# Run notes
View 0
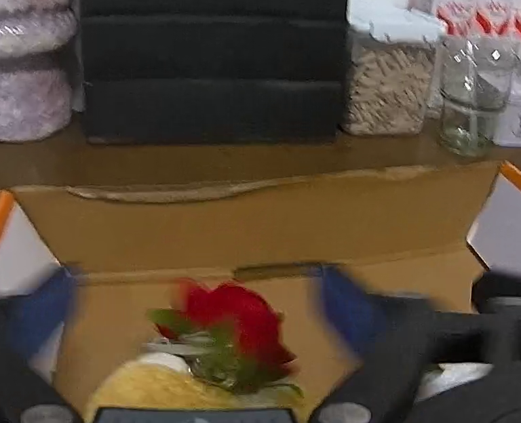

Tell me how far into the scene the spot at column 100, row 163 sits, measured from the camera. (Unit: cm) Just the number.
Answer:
45.1
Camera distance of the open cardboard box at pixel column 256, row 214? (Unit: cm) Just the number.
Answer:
30.5
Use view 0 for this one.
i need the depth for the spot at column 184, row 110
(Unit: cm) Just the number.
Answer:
47.6
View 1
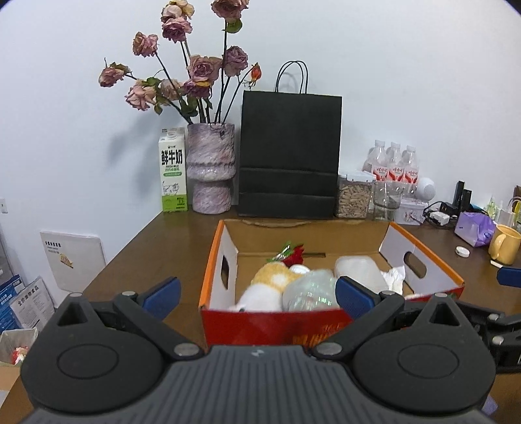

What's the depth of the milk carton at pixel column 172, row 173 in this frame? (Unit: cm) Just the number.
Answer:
62.3
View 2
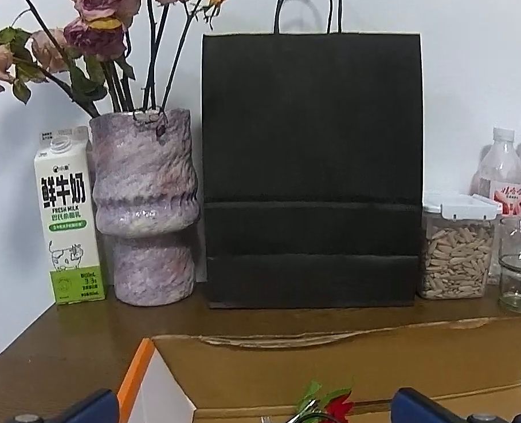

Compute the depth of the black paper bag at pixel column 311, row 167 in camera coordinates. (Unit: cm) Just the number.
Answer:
47.9
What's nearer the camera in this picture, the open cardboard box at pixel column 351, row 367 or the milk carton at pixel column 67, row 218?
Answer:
open cardboard box
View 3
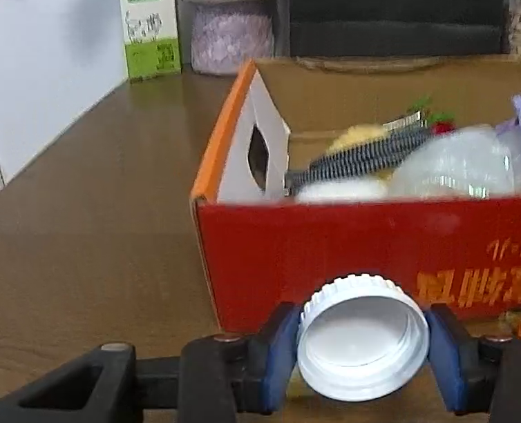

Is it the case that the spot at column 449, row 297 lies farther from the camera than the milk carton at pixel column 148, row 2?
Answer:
Nope.
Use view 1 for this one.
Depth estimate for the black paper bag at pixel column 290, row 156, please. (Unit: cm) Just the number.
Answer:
59.0
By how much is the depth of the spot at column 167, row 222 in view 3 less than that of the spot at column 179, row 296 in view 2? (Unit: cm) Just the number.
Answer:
19.3
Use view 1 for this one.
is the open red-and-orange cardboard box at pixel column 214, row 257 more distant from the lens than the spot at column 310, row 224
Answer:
Nope.
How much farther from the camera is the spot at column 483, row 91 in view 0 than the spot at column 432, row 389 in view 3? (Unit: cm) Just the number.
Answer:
31.3
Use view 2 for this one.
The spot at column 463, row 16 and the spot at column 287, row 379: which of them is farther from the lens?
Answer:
spot at column 463, row 16
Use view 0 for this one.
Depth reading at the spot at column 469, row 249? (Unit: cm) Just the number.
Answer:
35.9
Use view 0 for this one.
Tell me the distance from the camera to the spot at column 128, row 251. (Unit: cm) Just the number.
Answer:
30.1
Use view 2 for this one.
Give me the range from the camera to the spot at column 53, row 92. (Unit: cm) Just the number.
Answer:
58.0
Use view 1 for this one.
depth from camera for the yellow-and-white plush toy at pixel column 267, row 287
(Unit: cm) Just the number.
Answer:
26.9
